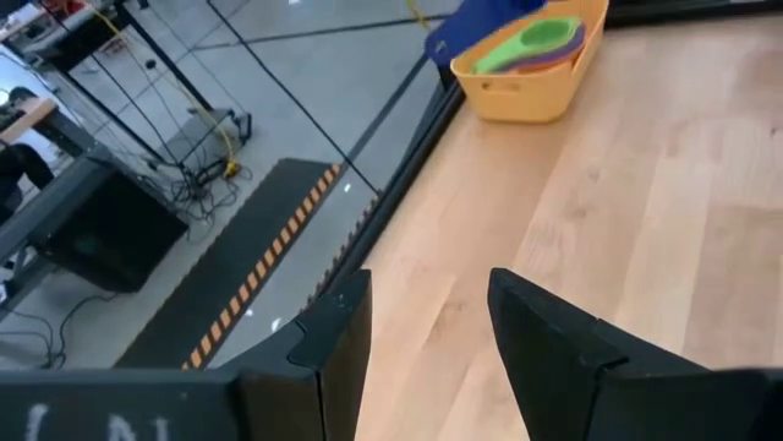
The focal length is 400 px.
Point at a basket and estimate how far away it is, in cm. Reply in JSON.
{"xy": [509, 97], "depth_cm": 45.9}
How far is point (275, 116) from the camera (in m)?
2.67
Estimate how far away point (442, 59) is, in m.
0.61
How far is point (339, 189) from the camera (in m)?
1.92
